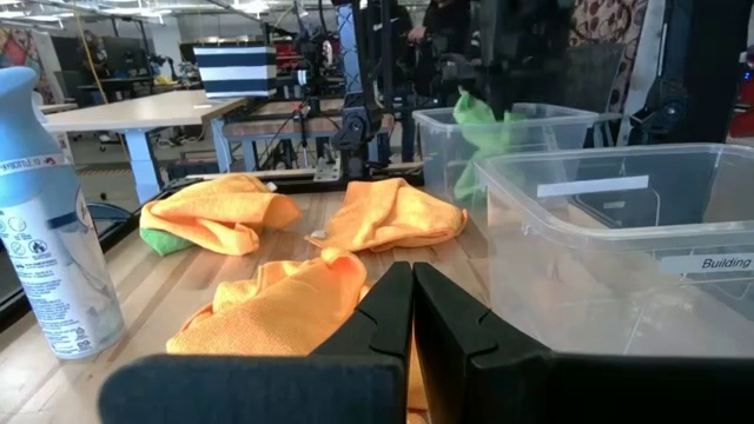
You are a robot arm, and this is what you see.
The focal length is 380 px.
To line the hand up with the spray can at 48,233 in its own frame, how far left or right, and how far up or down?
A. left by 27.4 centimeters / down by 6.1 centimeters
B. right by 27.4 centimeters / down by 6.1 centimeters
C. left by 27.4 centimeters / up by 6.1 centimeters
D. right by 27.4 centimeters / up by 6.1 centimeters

A.

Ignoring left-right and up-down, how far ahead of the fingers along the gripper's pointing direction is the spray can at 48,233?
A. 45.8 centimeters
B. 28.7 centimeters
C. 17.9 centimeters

C.

